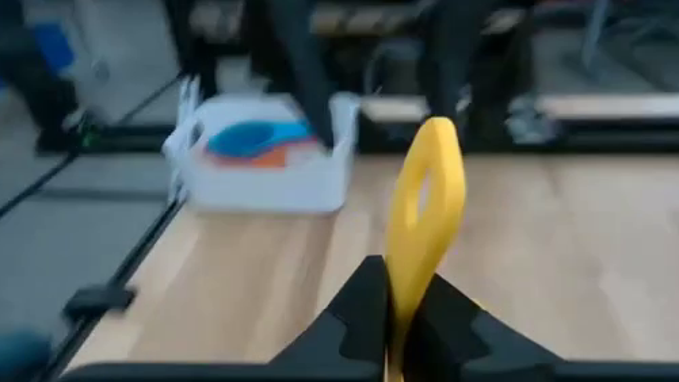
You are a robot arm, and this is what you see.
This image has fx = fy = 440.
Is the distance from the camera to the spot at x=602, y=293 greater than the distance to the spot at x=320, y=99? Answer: yes
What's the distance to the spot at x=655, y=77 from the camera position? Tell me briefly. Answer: 8.6 ft from the camera.
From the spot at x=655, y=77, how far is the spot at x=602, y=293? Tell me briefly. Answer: Looks like 9.7 ft.
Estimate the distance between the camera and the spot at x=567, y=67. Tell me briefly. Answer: Around 9.5 ft.
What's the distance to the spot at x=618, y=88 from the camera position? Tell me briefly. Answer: It's roughly 8.4 ft from the lens.
